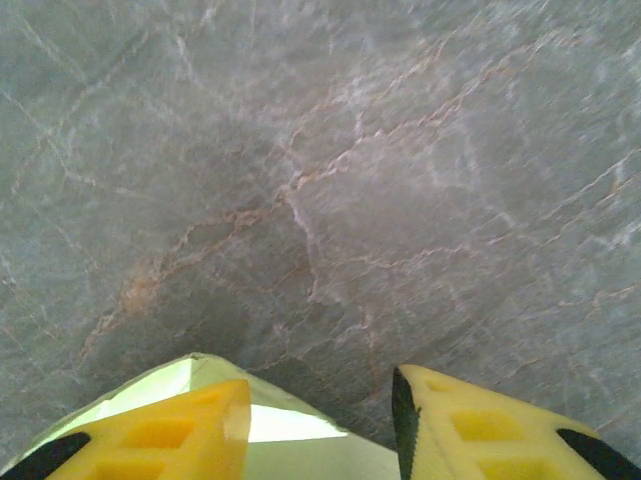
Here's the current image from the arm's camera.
the surface at (378, 299) → the surface at (428, 352) length: 3 centimetres
sensor-to-surface at (428, 352) distance: 17 centimetres
the surface at (57, 340) distance to camera: 14 centimetres
the surface at (378, 299) range from camera: 16 centimetres
depth to the surface at (577, 111): 15 centimetres
